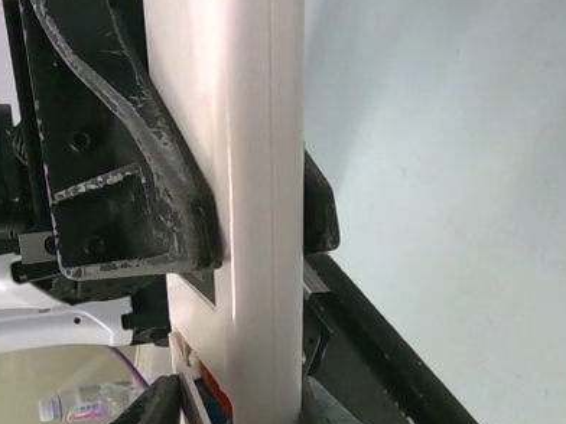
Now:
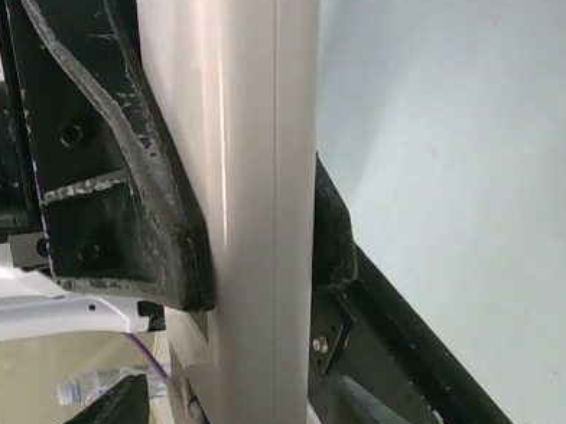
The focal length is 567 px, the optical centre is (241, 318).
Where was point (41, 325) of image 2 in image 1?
[26, 338]
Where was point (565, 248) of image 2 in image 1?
[524, 261]
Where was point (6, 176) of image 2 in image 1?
[7, 192]
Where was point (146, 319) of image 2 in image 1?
[130, 332]
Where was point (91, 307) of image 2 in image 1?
[76, 321]
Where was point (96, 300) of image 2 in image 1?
[80, 314]
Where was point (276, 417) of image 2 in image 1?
moved
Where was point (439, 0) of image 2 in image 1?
[407, 32]
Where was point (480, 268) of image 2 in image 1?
[448, 281]
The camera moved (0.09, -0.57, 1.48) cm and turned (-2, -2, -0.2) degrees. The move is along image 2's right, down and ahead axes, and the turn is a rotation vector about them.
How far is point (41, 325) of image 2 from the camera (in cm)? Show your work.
In image 1: (26, 338)
Lens distortion: small
Without the rotation = (26, 338) rotated by (2, 2, 0.2) degrees = (48, 317)
Parallax in y = 317 - 325 = -8 px, too small to triangulate
Depth by eye ≈ 42.9 cm
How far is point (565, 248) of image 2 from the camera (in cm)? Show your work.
In image 1: (524, 261)
Lens distortion: small
Without the rotation = (524, 261) rotated by (2, 2, 0.2) degrees = (551, 241)
Parallax in x = 551 - 565 = -14 px
Pixels from centre = 551 - 241 = 310 px
Depth = (focal length × move right - pixels from centre × move ahead) / parallax = (567 × 0.09 - 310 × 1.48) / (-14) = (51.03 - 458.8) / (-14) = -407.77 / (-14) = 29.1 cm
